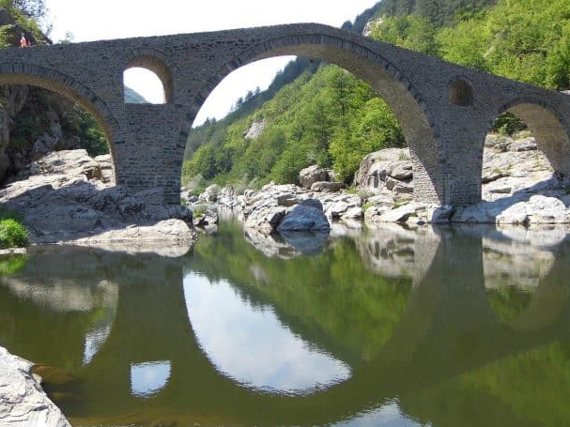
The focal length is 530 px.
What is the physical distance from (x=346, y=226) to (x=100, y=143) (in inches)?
658

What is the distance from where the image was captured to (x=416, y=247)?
14.4m

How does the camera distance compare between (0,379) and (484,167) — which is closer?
(0,379)

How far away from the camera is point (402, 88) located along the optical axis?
21769mm

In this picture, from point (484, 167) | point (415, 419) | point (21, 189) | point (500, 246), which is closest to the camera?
point (415, 419)

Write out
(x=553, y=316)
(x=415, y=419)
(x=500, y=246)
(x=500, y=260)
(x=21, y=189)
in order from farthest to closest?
1. (x=21, y=189)
2. (x=500, y=246)
3. (x=500, y=260)
4. (x=553, y=316)
5. (x=415, y=419)

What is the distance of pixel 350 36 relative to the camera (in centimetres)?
2058

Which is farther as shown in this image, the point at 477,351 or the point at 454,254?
the point at 454,254

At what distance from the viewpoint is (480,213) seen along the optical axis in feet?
72.6

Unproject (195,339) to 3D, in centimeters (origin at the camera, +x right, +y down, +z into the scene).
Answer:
(-102, 143, 602)

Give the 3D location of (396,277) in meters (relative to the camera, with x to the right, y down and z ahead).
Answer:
(2.06, 1.18, 9.76)

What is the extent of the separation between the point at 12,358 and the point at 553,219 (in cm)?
2123

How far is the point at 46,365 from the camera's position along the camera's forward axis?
485 centimetres

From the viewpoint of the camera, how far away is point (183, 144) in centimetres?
1755

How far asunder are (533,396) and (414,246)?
419 inches

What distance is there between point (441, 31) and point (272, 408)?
56.0m

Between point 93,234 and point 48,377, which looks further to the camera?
point 93,234

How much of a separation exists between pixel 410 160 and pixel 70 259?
18.9 m

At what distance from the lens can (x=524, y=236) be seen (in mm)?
16479

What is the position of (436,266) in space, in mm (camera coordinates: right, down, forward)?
(3134, 1089, 10955)

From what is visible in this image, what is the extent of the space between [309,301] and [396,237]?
31.8 feet

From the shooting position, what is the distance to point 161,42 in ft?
56.4

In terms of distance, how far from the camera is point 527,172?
2613 cm
